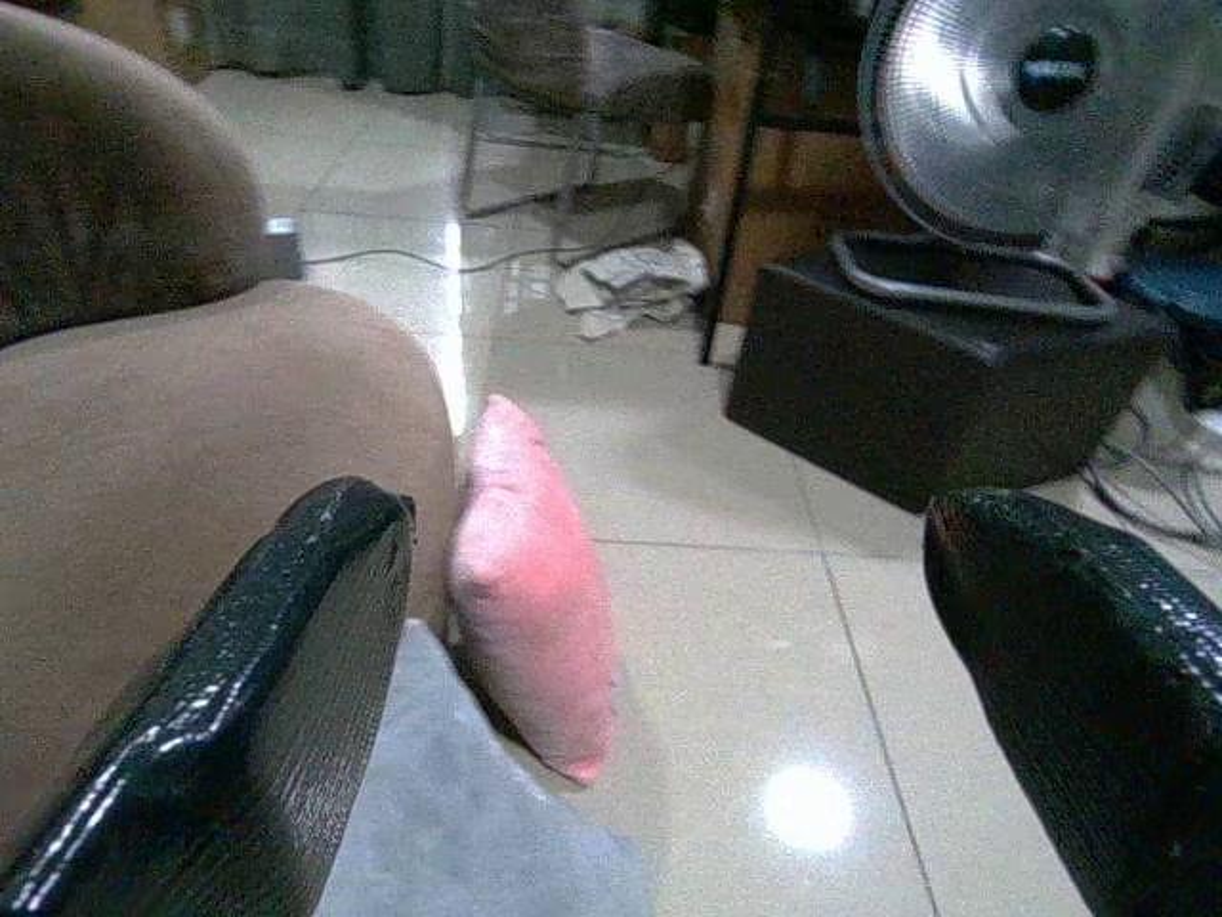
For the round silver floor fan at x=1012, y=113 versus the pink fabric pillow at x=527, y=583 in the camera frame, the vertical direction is up.
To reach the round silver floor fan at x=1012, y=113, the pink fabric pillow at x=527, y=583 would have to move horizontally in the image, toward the right.
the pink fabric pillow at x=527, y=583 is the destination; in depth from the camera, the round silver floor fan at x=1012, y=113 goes closer
